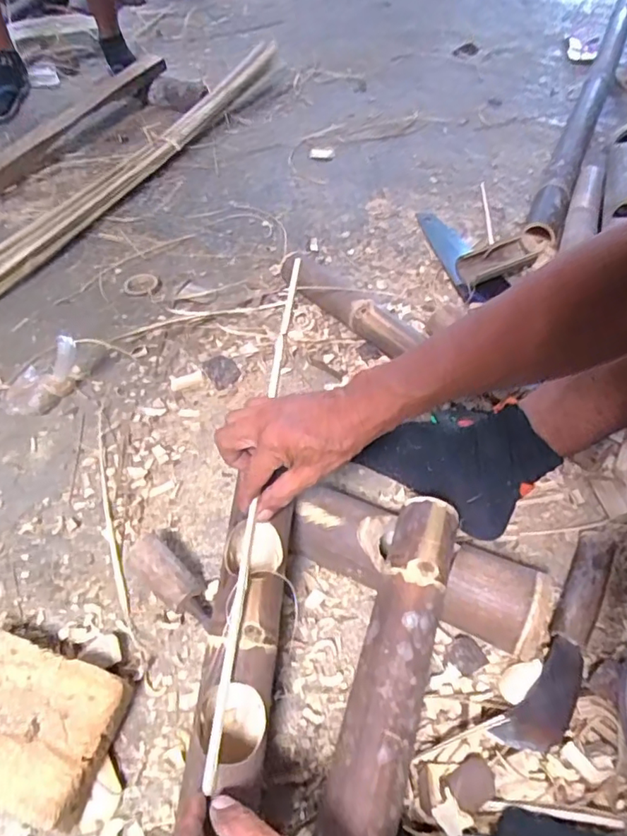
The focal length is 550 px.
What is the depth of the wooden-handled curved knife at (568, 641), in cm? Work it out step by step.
Edges: (613, 539), (516, 749)
True span parallel to the image plane ≈ 22.1 cm
Span in pixels = √((613 − 516)² + (749 − 539)²) = 231 px
Distance = focal length × true span ÷ span in pixels = 550 × 22.1 ÷ 231 = 52.6 cm
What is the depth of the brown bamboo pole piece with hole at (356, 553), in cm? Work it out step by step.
Edges: (296, 506), (547, 624)
True span parallel to the image plane ≈ 28.4 cm
Span in pixels = √((547 − 296)² + (624 − 506)²) = 277 px
Distance = focal length × true span ÷ span in pixels = 550 × 28.4 ÷ 277 = 56.4 cm
